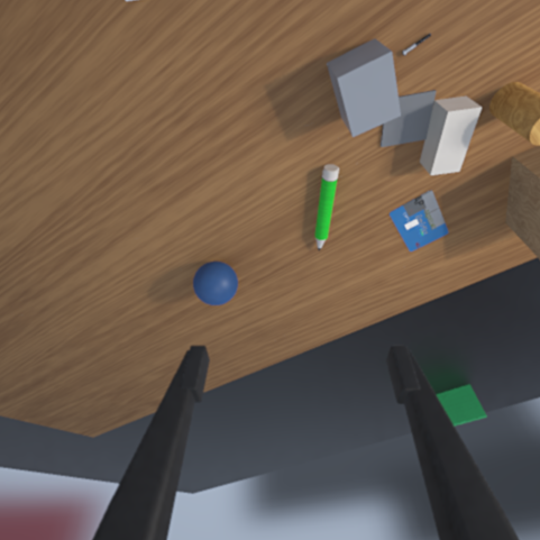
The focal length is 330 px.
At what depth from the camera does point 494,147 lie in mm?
347

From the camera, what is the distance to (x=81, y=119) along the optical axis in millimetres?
295

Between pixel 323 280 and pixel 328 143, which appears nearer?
pixel 328 143

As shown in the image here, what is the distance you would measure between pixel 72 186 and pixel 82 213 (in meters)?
0.034

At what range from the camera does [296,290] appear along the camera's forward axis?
491mm

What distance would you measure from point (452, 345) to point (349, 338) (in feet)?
2.872

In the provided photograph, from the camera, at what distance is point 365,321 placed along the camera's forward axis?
570 mm

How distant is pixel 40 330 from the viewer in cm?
50.7

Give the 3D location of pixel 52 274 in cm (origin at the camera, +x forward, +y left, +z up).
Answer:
(42.6, 27.6, -0.6)

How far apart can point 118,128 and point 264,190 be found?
0.150 metres

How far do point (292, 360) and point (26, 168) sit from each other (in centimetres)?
224.5

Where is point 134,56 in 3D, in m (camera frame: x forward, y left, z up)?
(0.264, 0.107, 0.169)

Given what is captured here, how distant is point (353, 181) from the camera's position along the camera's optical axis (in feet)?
1.190

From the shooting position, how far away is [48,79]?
271 mm

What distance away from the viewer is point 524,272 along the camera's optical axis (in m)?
1.876

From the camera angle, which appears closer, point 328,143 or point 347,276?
point 328,143
